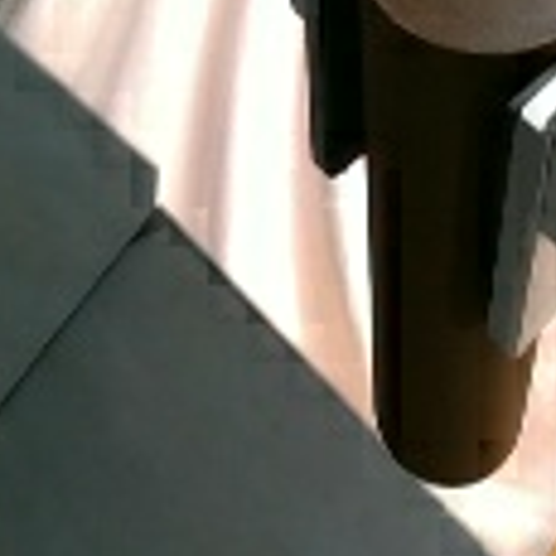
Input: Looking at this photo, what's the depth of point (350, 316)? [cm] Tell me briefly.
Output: The estimated depth of point (350, 316) from the camera is 56.3cm.
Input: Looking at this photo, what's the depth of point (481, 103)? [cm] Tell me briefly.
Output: The estimated depth of point (481, 103) from the camera is 11.5cm.
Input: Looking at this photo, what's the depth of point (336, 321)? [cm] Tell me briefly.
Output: The estimated depth of point (336, 321) from the camera is 57.0cm.
